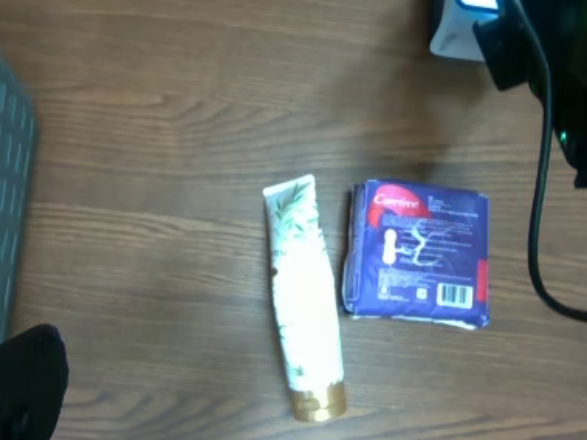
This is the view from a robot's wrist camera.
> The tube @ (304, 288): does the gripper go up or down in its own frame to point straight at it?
You'd move down.
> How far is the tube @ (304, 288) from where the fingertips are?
Around 0.351 metres to the tube @ (304, 288).
